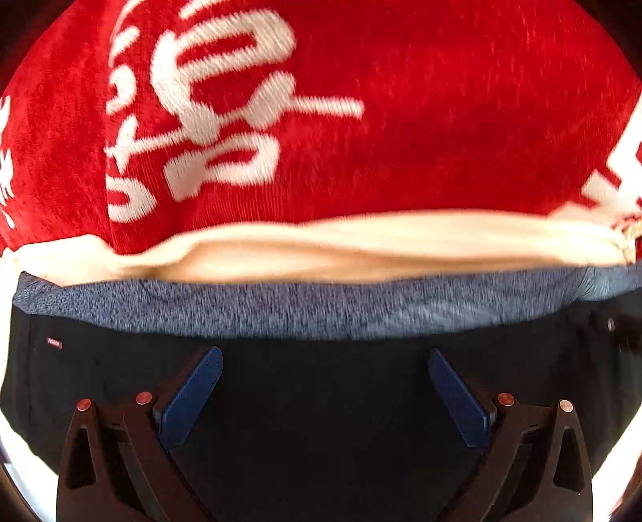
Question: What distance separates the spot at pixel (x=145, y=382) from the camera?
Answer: 10.5 centimeters.

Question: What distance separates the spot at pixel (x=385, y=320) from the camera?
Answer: 11.8 centimeters.

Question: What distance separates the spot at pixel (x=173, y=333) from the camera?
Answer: 12.0 centimeters.

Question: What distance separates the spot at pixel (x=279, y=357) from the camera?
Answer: 11.8 centimeters.

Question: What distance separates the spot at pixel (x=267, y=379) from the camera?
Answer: 11.3 centimeters.

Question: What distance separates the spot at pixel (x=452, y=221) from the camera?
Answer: 11.3 centimeters.

